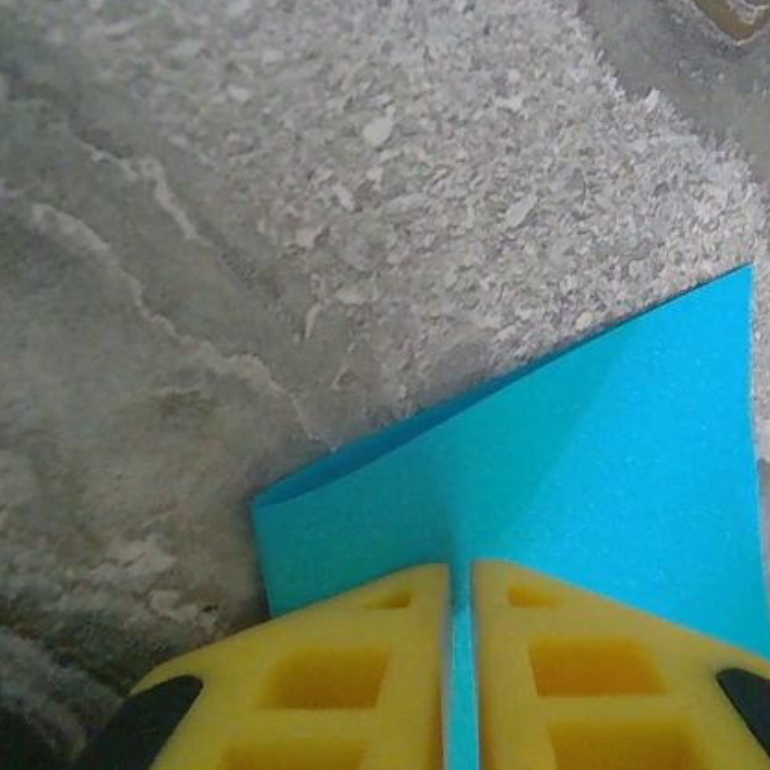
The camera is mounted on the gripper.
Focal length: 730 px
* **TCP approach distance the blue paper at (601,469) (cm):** 2.1
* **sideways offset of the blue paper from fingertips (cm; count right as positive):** 2.2
